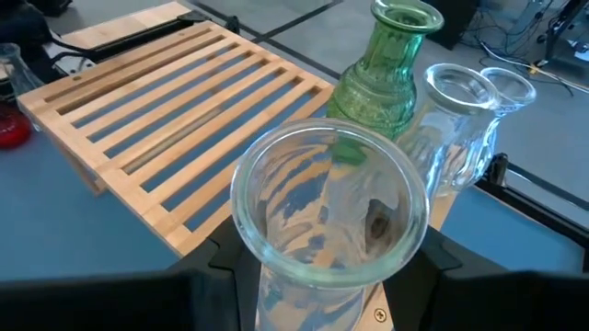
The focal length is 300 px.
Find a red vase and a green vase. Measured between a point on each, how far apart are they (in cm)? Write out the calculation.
Red vase: pixel (15, 124), depth ≈ 45.0 cm
Green vase: pixel (373, 97), depth ≈ 23.2 cm
Offset in the image plane ≈ 48.3 cm
Depth offset = 45.0 − 23.2 = 21.8 cm
Distance = √(offset in the image plane² + depth offset²) = √(48.3² + 21.8²) = 53.0 cm
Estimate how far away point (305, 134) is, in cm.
8.9
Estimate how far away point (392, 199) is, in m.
0.085
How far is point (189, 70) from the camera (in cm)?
36.0
